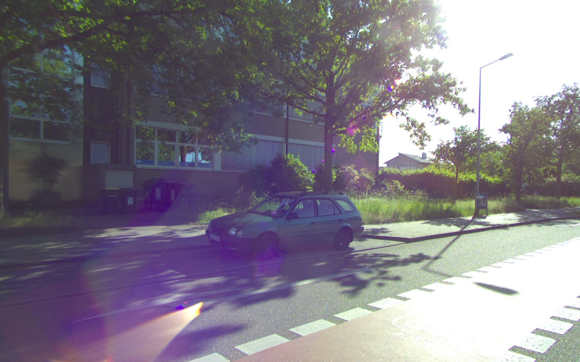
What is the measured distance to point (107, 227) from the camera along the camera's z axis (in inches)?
417

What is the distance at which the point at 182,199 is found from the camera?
49.5 ft

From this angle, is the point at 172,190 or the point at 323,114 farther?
the point at 323,114

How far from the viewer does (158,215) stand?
13.1m

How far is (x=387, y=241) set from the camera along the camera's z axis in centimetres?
1055

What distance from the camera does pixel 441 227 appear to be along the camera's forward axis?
13.7m

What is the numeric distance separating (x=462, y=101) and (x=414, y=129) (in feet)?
9.37

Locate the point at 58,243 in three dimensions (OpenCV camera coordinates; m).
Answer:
(-5.17, 1.34, 8.09)

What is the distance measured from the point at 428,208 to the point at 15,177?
18.7 m

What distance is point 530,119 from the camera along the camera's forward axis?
31801mm

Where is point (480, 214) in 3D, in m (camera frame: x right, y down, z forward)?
(10.60, 1.78, 20.17)

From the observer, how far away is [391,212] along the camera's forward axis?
16213 mm

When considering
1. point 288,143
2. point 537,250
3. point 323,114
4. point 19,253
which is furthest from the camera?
point 288,143

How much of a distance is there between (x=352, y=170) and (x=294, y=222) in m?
17.9

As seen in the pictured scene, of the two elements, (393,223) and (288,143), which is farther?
(288,143)

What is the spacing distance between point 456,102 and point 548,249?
9379mm

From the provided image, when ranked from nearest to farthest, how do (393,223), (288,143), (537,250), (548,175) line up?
(537,250) → (393,223) → (288,143) → (548,175)

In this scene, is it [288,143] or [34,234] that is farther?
[288,143]

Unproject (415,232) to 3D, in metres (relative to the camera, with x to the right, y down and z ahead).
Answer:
(4.09, 1.62, 11.78)

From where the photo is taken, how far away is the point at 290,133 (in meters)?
25.7

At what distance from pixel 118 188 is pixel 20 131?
706 centimetres

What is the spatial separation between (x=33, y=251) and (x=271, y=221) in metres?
4.79

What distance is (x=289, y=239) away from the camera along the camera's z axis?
812cm
